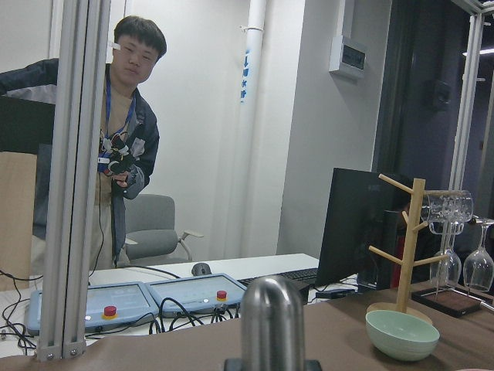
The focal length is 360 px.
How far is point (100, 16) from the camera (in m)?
0.540
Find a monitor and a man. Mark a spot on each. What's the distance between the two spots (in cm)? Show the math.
Monitor: pixel (363, 216), depth ~ 109.4 cm
Man: pixel (127, 117), depth ~ 143.7 cm
Gap across the image ~ 90.8 cm
Depth gap = 143.7 - 109.4 = 34.3 cm
Distance = sqrt(gap across the image**2 + depth gap**2) = sqrt(90.8**2 + 34.3**2) = 97.1 cm
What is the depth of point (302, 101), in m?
2.447
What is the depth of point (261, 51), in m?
2.611
